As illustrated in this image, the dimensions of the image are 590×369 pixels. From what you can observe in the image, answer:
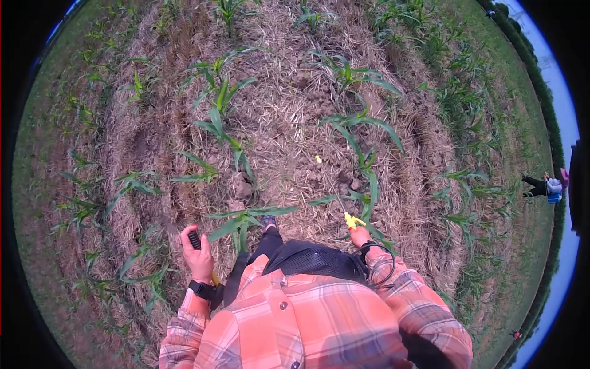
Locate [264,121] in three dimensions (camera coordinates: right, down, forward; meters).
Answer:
(-0.216, -0.461, 1.221)

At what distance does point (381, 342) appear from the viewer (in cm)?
14.2

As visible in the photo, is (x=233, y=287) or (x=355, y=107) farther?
(x=355, y=107)

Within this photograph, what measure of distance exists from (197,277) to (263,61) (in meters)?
1.469

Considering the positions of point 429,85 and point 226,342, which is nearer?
point 226,342

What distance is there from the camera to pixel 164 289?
40.87 inches

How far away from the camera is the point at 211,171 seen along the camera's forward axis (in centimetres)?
102.7

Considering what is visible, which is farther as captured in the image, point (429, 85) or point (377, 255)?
point (429, 85)

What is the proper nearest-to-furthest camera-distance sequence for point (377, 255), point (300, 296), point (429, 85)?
point (300, 296) → point (377, 255) → point (429, 85)

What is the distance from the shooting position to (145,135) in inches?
43.31

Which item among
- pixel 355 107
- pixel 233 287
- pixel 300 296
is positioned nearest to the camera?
pixel 300 296

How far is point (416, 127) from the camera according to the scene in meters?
1.326

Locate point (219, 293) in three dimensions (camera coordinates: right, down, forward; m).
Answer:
(-0.179, 0.245, 0.365)

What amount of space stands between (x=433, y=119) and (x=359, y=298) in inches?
80.55

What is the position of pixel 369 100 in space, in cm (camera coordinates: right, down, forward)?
(60.1, -72.7, 134.2)

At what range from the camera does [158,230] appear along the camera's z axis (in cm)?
112.2

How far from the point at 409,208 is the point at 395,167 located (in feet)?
1.152

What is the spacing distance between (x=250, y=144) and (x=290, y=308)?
1.134m

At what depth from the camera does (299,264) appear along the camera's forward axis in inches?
13.69

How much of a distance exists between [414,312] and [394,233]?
1268mm

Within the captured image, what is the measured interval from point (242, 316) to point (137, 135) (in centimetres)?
153.8

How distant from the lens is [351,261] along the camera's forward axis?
0.365m

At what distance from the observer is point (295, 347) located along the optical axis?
0.463 ft
